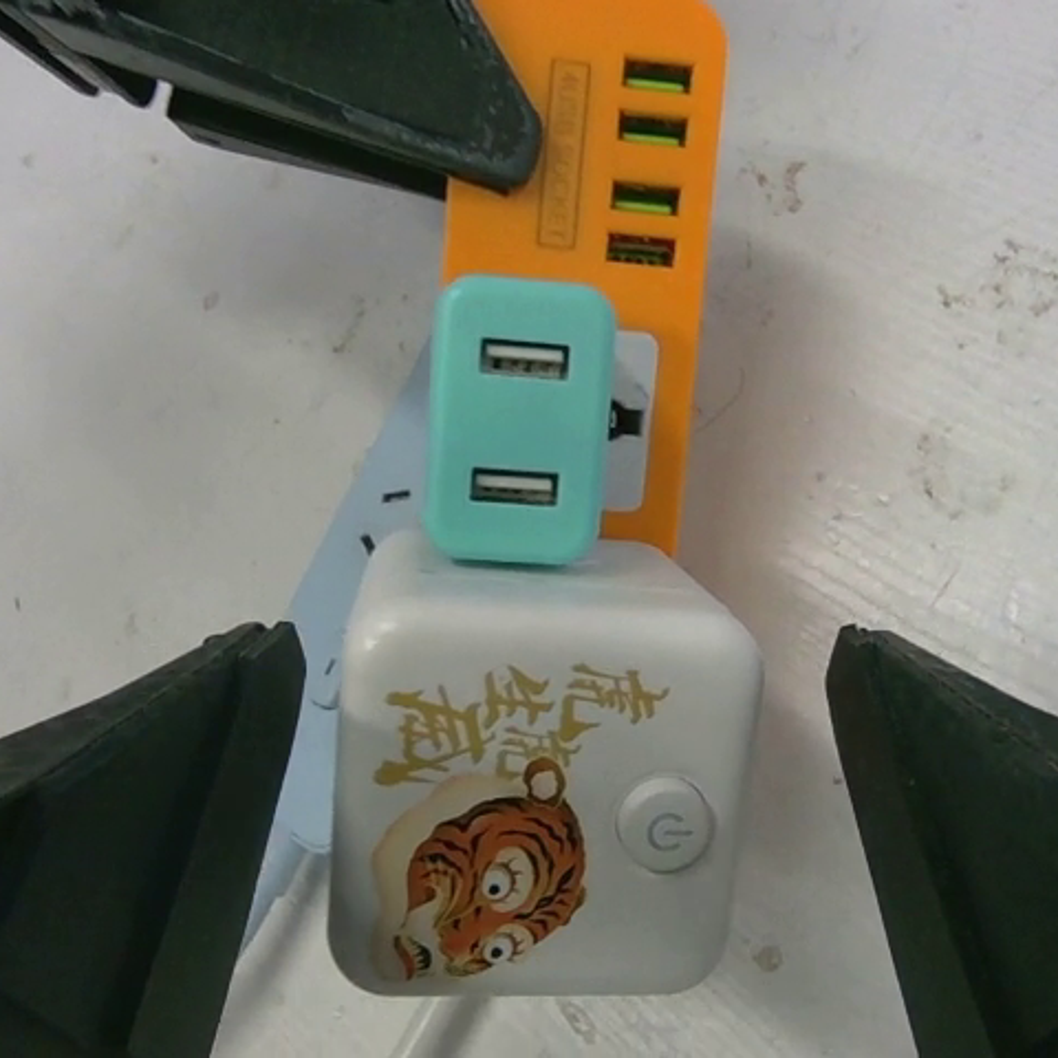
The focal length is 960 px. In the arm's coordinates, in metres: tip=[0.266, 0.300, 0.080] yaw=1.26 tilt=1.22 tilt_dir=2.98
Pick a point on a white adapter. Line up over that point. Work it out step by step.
White adapter: at (552, 688)
Where the gripper would land: (561, 644)
Error right in the picture: about 0.008 m
Error up in the picture: about -0.011 m
Picture right, in the arm's axes = (cos(yaw), sin(yaw)) = (cos(1.26), sin(1.26)) = (0.306, 0.952)
Picture up, in the arm's axes = (-sin(yaw), cos(yaw)) = (-0.952, 0.306)
Move = error right * picture right + error up * picture up = 0.008 * (0.306, 0.952) + (-0.011) * (-0.952, 0.306) = (0.013, 0.004) m
New position = tip + move = (0.266, 0.300) + (0.013, 0.004) = (0.279, 0.304) m
Distance to move = sqrt(0.013^2 + 0.004^2) = 0.014 m
Lined up already (within 0.02 m)? 0.014 < 0.02, so yes
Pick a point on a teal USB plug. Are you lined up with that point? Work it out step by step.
Teal USB plug: at (521, 329)
Where the gripper would land: (561, 644)
Error right in the picture: about 0.004 m
Error up in the picture: about 0.041 m
Picture right, in the arm's axes = (cos(yaw), sin(yaw)) = (cos(1.26), sin(1.26)) = (0.306, 0.952)
Picture up, in the arm's axes = (-sin(yaw), cos(yaw)) = (-0.952, 0.306)
Move = error right * picture right + error up * picture up = 0.004 * (0.306, 0.952) + 0.041 * (-0.952, 0.306) = (-0.038, 0.016) m
New position = tip + move = (0.266, 0.300) + (-0.038, 0.016) = (0.228, 0.316) m
Distance to move = sqrt((-0.038)^2 + 0.016^2) = 0.041 m
Lined up (within 0.02 m)? 0.041 >= 0.02, so no
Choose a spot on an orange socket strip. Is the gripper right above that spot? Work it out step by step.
Orange socket strip: at (618, 60)
Where the gripper would land: (561, 644)
Error right in the picture: about 0.013 m
Error up in the picture: about 0.103 m
Picture right, in the arm's axes = (cos(yaw), sin(yaw)) = (cos(1.26), sin(1.26)) = (0.306, 0.952)
Picture up, in the arm's axes = (-sin(yaw), cos(yaw)) = (-0.952, 0.306)
Move = error right * picture right + error up * picture up = 0.013 * (0.306, 0.952) + 0.103 * (-0.952, 0.306) = (-0.094, 0.044) m
New position = tip + move = (0.266, 0.300) + (-0.094, 0.044) = (0.172, 0.344) m
Distance to move = sqrt((-0.094)^2 + 0.044^2) = 0.104 m
Lined up (within 0.02 m)? 0.104 >= 0.02, so no
